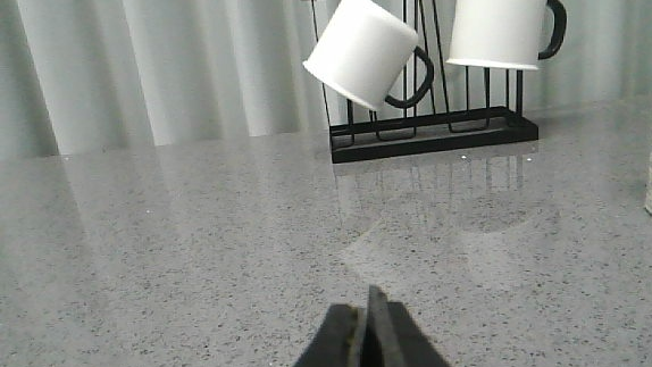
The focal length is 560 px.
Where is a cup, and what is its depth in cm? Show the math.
Pixel: (365, 48)
Edges: (349, 99), (399, 21)
Apparent size = √((399 - 349)² + (99 - 21)²) = 93 px
Physical size ≈ 8.7 cm
Depth = focal length · physical size / apparent size = 560 · 8.7 / 93 = 52.4 cm
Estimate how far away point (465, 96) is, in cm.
75.3
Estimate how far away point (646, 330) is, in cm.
27.3
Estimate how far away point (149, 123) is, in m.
0.774
